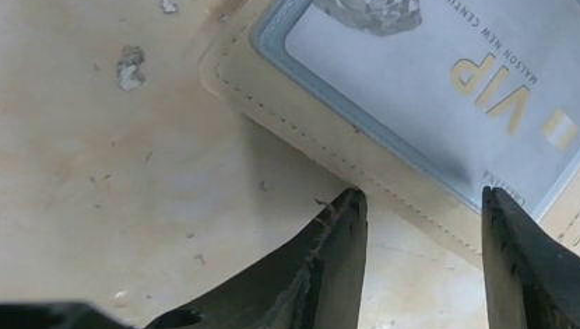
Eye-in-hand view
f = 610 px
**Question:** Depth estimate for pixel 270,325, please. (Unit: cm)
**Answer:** Roughly 7 cm

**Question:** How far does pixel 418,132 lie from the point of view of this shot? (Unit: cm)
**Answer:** Roughly 15 cm

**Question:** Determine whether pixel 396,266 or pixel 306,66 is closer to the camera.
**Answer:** Pixel 306,66

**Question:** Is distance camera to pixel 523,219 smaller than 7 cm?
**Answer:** No

